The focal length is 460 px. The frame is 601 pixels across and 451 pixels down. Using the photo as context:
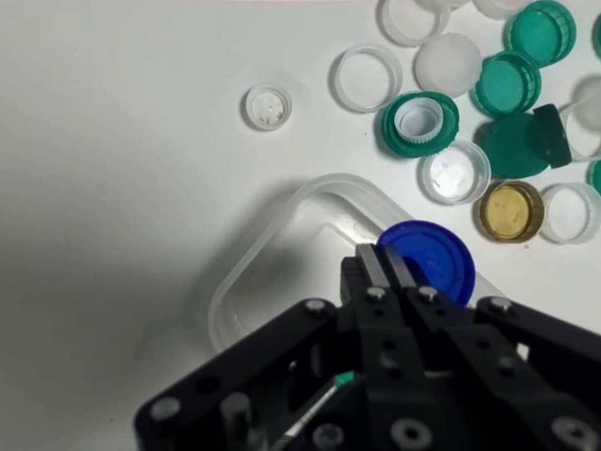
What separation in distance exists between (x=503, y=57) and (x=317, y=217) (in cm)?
15.4

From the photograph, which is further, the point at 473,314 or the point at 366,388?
the point at 473,314

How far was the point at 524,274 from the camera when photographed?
29.4cm

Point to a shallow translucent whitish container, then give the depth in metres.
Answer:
(290, 263), 0.274 metres

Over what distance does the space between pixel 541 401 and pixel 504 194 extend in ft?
0.748

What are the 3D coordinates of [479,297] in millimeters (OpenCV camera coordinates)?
(112, 45, 288)

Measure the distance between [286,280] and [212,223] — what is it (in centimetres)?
5.5

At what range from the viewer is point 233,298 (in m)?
0.270

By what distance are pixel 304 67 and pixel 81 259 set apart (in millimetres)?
171

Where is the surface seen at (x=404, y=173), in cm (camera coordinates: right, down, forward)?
(6.4, -3.2, 28.3)

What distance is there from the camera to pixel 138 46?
0.871ft

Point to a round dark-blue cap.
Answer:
(434, 257)

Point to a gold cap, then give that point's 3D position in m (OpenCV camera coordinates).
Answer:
(510, 212), at (0.132, -0.008, 0.288)

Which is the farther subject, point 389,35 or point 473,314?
point 389,35

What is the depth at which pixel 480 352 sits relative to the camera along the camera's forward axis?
9.9 cm

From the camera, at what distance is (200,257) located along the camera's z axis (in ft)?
0.882

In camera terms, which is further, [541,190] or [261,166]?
[541,190]

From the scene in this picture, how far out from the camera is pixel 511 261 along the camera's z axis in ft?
0.959

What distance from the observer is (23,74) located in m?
0.258

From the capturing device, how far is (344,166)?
0.279m
